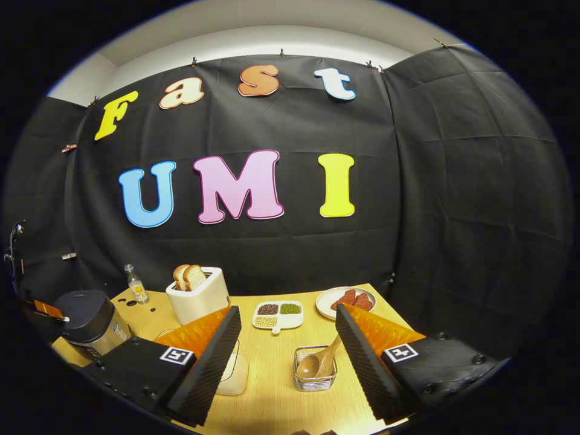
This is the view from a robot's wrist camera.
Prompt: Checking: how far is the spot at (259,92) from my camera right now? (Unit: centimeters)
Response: Looks like 72.3 cm.

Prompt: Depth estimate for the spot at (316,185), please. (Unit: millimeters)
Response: That's 786 mm.

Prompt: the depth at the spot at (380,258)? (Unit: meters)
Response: Roughly 0.862 m.

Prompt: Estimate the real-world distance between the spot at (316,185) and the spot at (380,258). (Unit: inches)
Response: 20.1 in

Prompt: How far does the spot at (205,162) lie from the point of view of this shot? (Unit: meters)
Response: About 0.710 m from the camera.

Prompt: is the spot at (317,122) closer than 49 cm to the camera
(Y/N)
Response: N.

